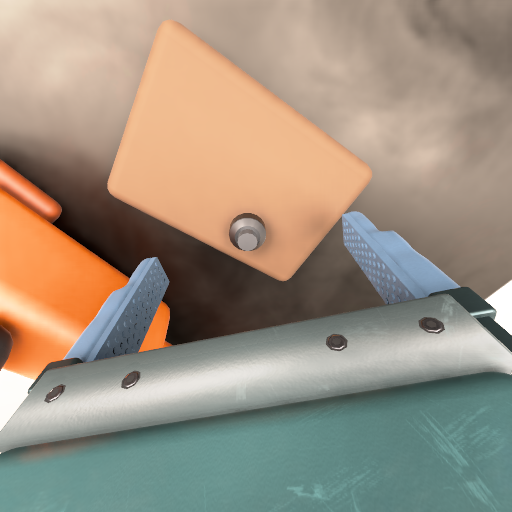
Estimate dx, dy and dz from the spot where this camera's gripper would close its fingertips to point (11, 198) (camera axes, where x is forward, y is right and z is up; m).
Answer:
(-0.004, -0.141, 0.030)

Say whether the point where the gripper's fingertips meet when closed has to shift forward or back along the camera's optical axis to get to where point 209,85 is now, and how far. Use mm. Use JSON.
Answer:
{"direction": "back", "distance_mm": 25}

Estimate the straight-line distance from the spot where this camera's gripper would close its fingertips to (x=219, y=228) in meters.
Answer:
0.029

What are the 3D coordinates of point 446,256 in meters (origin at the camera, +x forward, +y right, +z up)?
(0.208, 0.157, 0.000)

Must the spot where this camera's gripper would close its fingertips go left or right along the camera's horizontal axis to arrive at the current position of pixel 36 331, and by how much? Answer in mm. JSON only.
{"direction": "left", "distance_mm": 111}

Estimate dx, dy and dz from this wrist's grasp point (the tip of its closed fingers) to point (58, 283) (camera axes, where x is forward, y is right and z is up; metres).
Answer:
(-0.007, -0.110, -0.019)

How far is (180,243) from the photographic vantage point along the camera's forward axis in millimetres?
196

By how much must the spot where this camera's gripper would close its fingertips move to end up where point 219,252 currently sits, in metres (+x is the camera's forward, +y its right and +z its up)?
(0.048, -0.025, -0.001)

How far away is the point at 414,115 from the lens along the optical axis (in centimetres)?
15.6

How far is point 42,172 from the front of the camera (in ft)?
0.549

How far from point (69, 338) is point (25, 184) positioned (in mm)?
102

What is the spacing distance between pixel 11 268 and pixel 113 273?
59mm

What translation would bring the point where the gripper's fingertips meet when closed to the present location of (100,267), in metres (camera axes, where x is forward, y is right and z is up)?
(0.023, -0.105, -0.012)

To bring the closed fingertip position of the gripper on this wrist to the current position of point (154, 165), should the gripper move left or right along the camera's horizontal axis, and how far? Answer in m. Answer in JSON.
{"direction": "left", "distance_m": 0.055}

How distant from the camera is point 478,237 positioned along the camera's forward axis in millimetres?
200

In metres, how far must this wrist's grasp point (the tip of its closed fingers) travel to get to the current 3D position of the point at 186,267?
0.077

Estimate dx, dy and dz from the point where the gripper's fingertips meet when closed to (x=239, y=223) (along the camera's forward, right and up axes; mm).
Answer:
(2, -7, 16)

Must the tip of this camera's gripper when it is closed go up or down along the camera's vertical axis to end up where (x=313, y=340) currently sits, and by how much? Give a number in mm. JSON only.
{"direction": "down", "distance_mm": 23}

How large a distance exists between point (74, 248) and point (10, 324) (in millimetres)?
56

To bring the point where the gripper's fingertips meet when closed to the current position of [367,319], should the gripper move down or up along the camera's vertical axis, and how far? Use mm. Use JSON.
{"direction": "down", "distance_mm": 19}
